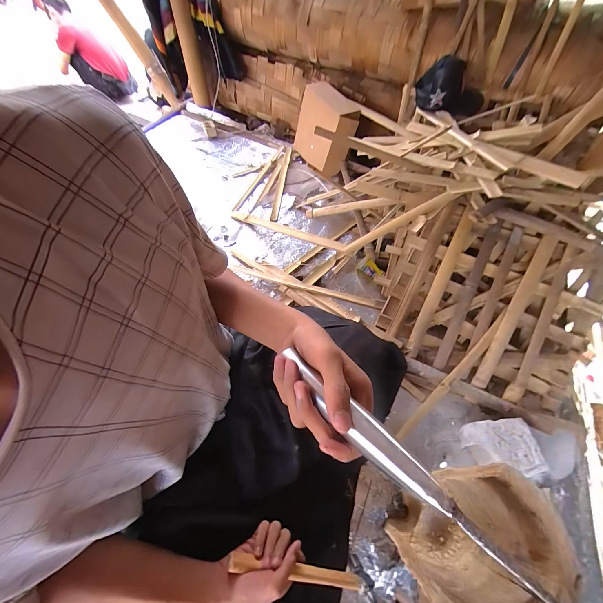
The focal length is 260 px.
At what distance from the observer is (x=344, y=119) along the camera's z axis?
0.992 m

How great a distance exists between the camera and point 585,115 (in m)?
0.739

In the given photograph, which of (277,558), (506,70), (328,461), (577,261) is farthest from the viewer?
(506,70)

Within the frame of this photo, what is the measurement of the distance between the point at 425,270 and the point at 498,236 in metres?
0.219

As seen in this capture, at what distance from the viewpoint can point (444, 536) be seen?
10.91 inches

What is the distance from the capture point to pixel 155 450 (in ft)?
0.902

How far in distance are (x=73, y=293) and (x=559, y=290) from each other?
0.987m

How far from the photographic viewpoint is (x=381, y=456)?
205 millimetres

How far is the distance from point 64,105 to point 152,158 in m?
0.053

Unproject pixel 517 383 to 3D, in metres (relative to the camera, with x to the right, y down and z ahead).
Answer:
(0.547, 0.208, 0.669)

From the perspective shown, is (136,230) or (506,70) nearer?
(136,230)

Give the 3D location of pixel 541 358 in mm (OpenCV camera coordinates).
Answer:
(611, 146, 674)

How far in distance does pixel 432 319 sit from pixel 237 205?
82.1 centimetres

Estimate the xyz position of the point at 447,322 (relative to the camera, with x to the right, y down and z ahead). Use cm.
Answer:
(40.7, 6.0, 73.8)

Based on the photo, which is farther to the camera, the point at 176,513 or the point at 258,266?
the point at 258,266

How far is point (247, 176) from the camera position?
113.7cm

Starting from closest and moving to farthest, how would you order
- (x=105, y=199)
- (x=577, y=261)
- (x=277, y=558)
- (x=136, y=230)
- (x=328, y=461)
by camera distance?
1. (x=105, y=199)
2. (x=136, y=230)
3. (x=277, y=558)
4. (x=328, y=461)
5. (x=577, y=261)

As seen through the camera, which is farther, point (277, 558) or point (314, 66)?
point (314, 66)

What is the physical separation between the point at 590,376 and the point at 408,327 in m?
1.256

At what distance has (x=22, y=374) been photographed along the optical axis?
0.139m

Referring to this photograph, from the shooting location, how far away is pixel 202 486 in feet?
1.517

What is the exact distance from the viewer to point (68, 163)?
0.523ft

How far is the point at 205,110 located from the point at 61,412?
5.096 feet
